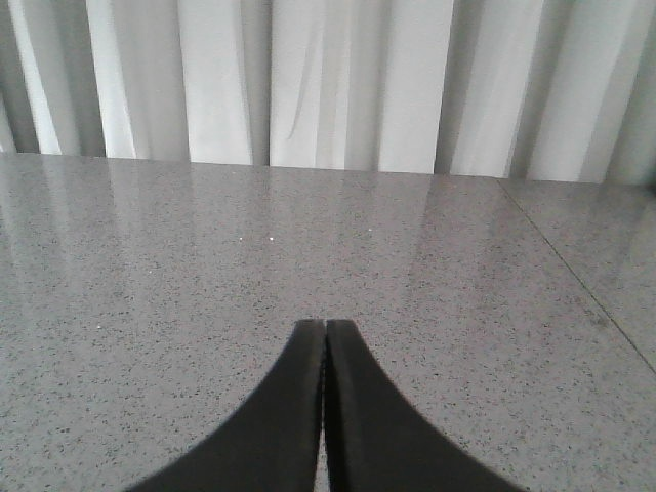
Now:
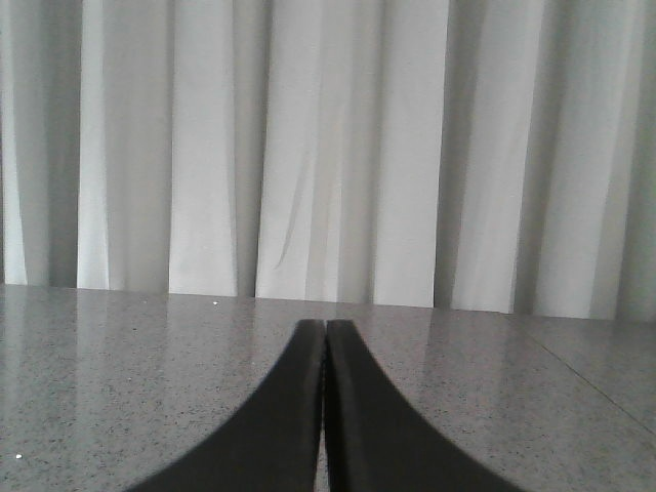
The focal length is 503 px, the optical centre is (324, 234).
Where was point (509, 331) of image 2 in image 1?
[499, 199]
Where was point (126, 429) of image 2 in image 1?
[176, 302]
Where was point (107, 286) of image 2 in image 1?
[134, 155]
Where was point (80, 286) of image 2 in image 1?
[110, 155]
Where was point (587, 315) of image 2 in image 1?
[577, 178]
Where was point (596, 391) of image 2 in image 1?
[560, 260]
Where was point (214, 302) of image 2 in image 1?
[233, 172]
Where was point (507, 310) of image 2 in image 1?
[503, 173]
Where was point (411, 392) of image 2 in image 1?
[402, 265]
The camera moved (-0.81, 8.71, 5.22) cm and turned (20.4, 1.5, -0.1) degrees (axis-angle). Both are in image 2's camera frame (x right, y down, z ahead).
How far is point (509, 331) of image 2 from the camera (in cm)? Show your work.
In image 1: (499, 199)
Lens distortion: small
Without the rotation = (499, 199) rotated by (-20.4, -1.5, 0.1) degrees = (491, 382)
Disparity in y = 382 - 331 = 51 px
Pixels from centre = 382 - 234 = 148 px
Depth = (focal length * move down - pixels from centre * move ahead) / disparity = (503 * 8.71 - 148 * 5.22) / 51 = (4381.13 - 772.56) / 51 = 3608.57 / 51 = 70.8 cm
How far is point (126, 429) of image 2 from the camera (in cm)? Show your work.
In image 1: (176, 302)
Lens distortion: small
Without the rotation = (176, 302) rotated by (-20.4, -1.5, 0.1) degrees = (142, 504)
Disparity in y = 504 - 429 = 75 px
Pixels from centre = 504 - 234 = 270 px
Depth = (focal length * move down - pixels from centre * move ahead) / disparity = (503 * 8.71 - 270 * 5.22) / 75 = (4381.13 - 1409.4) / 75 = 2971.73 / 75 = 39.6 cm
